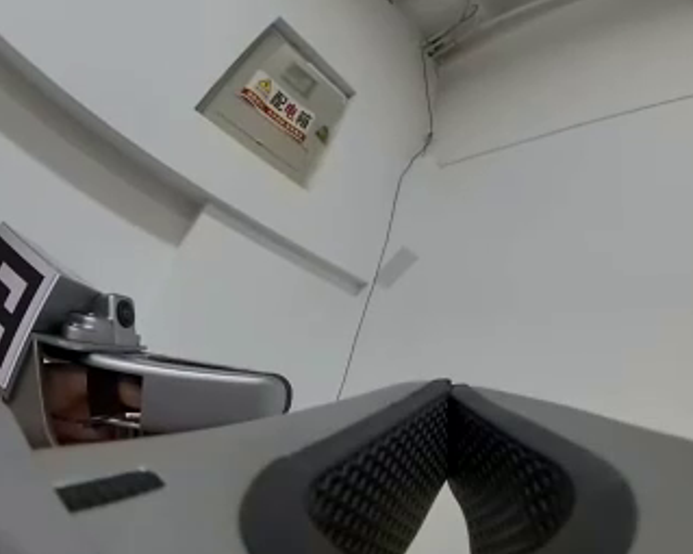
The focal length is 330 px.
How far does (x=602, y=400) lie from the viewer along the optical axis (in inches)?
25.20

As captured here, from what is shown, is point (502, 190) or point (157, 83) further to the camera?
point (502, 190)

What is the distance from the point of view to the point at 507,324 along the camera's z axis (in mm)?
923

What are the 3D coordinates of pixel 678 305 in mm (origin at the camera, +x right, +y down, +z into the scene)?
(790, 114, 549)

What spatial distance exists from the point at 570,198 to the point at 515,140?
0.41 metres

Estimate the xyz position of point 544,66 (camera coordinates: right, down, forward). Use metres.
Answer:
(0.886, -0.989, 1.140)

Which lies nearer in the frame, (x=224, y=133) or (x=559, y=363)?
(x=559, y=363)

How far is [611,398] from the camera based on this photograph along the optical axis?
0.62 meters

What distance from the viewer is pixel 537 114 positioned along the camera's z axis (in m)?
1.09

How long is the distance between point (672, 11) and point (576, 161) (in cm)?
96.8

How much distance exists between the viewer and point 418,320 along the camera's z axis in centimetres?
120.2

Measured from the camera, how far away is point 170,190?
100.9 cm

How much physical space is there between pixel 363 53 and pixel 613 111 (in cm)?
115.6

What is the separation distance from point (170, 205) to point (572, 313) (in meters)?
1.23

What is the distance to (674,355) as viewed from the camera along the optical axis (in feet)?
1.75

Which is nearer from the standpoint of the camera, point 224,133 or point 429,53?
point 224,133

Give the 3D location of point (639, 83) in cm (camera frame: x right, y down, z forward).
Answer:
(105.5, -70.1, 75.0)

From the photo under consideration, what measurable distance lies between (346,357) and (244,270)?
49.1cm

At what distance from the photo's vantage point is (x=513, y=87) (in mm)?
1244

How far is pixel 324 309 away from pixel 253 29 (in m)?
1.06

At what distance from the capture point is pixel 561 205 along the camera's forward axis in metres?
0.90
